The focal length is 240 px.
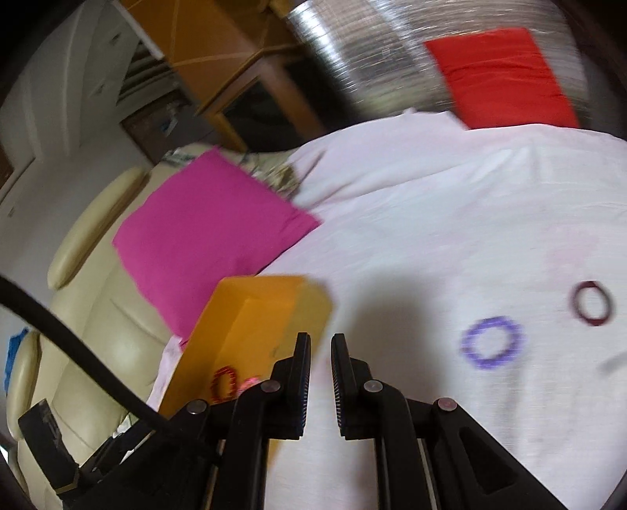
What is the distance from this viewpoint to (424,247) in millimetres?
281

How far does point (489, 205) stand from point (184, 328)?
55.6 cm

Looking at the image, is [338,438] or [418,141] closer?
[338,438]

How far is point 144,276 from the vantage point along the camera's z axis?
0.41 metres

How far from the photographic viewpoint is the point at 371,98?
2.370 ft

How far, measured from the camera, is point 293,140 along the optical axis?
2.637ft

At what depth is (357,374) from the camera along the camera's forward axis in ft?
0.30

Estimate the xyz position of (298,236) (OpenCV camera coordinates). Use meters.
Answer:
(-0.038, -0.079, 0.470)

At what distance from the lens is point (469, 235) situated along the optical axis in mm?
251

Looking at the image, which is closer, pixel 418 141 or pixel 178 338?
pixel 418 141

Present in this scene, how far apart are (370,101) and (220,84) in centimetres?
57.7

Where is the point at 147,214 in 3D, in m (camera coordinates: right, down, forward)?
(-0.387, -0.142, 0.437)

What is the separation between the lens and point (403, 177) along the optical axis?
1.361 feet

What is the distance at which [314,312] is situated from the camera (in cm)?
26.0

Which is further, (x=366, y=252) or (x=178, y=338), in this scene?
(x=178, y=338)

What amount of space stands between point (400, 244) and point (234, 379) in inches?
11.54

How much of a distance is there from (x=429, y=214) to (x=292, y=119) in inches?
26.11
